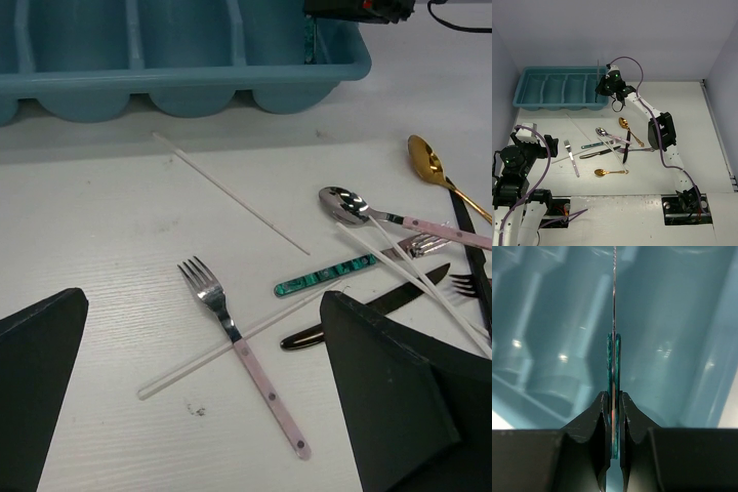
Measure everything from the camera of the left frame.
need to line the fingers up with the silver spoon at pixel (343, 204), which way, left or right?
Right

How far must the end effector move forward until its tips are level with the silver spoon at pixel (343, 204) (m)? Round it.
0.24 metres

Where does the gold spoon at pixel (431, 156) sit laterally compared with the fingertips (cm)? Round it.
Right by 26 centimetres

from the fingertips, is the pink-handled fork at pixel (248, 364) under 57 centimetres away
Yes

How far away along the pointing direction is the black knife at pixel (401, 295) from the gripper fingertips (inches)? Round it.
6 inches

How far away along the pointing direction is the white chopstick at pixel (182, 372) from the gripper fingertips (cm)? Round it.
6 centimetres

